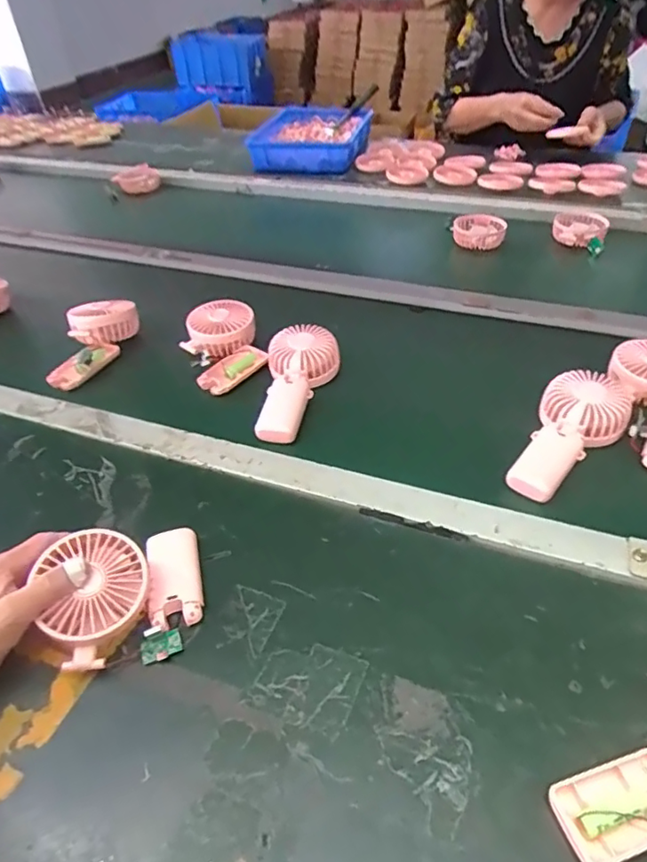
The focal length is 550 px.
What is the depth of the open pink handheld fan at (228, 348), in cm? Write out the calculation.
Edge pixels: (201, 304), (238, 386)
Physical span ≈ 11.8 cm
Span in pixels = √((238 − 201)² + (386 − 304)²) = 90 px
Distance from the camera = focal length × physical span / span in pixels = 550 × 11.8 / 90 = 72.1 cm
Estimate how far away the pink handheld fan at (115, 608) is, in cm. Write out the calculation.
Edge pixels: (27, 581), (202, 581)
Physical span ≈ 14.3 cm
Span in pixels = 202 − 27 = 175 px
Distance from the camera = focal length × physical span / span in pixels = 550 × 14.3 / 175 = 44.9 cm
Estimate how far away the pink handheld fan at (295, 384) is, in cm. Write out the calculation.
Edge pixels: (309, 324), (288, 444)
Physical span ≈ 14.5 cm
Span in pixels = √((309 − 288)² + (444 − 324)²) = 122 px
Distance from the camera = focal length × physical span / span in pixels = 550 × 14.5 / 122 = 65.4 cm
